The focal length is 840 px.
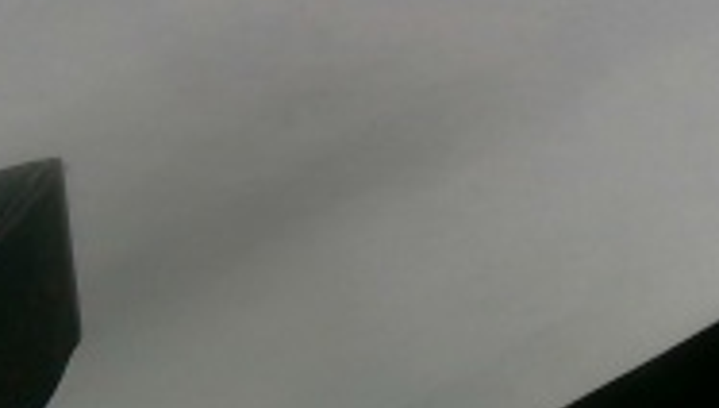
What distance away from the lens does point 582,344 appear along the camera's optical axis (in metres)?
0.172

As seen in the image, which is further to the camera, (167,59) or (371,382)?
(371,382)

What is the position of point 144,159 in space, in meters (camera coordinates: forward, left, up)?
(0.148, 0.039, 0.008)

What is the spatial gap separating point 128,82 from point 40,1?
0.066 ft

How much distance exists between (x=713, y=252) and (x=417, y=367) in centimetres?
6.5

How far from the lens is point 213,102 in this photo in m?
0.148

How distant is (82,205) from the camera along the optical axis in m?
0.148

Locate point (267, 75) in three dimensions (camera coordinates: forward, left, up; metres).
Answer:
(0.148, 0.017, 0.023)

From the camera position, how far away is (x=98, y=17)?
14.1 cm

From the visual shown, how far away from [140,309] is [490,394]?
7.1 centimetres

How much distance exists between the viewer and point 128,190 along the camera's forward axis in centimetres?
14.9

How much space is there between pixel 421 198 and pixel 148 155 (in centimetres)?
5.1

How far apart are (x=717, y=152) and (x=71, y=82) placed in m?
0.124

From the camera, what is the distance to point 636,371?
17.7 cm

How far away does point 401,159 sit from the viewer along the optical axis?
156 mm

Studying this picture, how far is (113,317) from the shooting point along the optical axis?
0.154 meters

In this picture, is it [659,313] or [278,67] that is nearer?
[278,67]

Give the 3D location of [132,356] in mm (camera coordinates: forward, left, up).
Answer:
(156, 42, -28)

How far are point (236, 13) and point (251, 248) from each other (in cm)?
4.3

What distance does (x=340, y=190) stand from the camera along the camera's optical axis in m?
0.156
